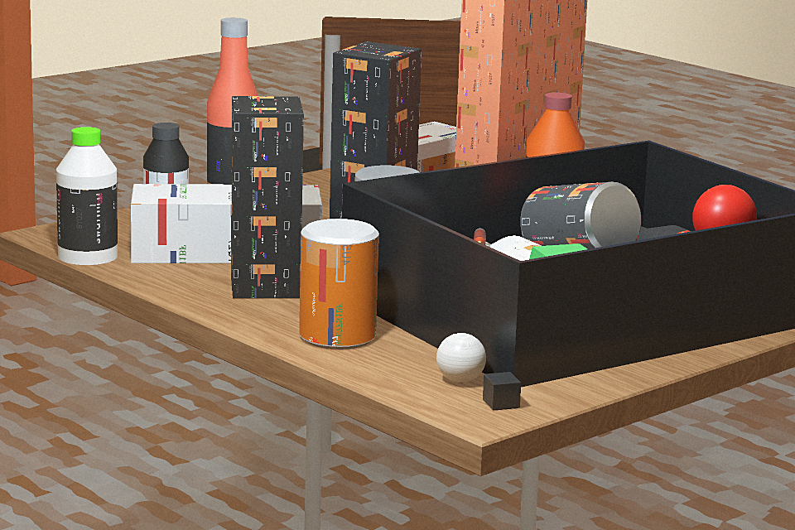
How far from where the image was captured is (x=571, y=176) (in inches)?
86.83

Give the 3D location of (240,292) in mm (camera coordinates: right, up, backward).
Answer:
(-159, -28, -2064)

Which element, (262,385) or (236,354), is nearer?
(236,354)

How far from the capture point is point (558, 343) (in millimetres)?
1862

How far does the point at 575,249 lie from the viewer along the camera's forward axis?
192.6 centimetres

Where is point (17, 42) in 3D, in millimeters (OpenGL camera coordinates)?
(-878, 514, -4699)

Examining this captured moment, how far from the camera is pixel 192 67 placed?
726.5 centimetres

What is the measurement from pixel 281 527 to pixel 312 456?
16.6cm

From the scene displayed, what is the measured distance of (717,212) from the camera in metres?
2.035

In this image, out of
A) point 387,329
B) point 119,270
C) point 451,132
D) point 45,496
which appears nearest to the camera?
point 387,329

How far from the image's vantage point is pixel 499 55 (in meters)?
2.224

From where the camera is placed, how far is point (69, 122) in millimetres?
6432

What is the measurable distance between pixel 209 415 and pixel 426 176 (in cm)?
209.4

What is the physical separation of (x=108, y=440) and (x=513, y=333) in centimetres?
225.7

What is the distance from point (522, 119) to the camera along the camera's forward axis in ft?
7.517

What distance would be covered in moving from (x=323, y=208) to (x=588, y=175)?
1.132ft

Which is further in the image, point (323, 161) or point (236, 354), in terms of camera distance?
point (323, 161)

